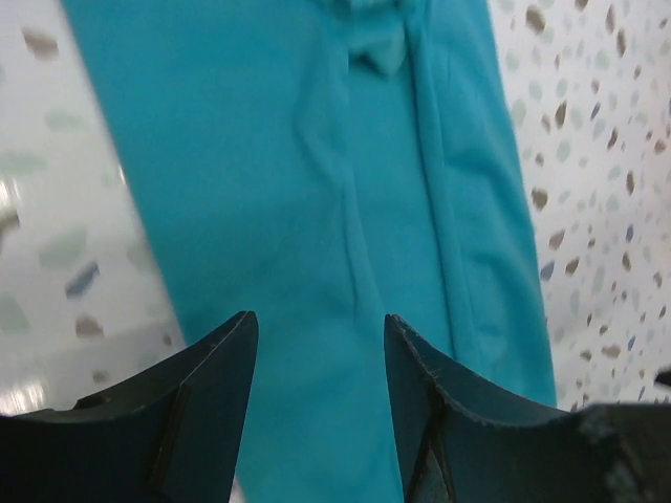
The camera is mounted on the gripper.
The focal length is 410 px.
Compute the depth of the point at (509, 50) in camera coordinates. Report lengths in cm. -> 28.0cm
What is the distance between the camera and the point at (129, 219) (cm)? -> 17.4cm
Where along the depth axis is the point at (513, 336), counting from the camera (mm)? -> 287mm
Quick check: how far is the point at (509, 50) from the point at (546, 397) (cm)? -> 25.4cm
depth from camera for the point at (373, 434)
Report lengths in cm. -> 23.6cm
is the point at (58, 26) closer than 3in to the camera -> no
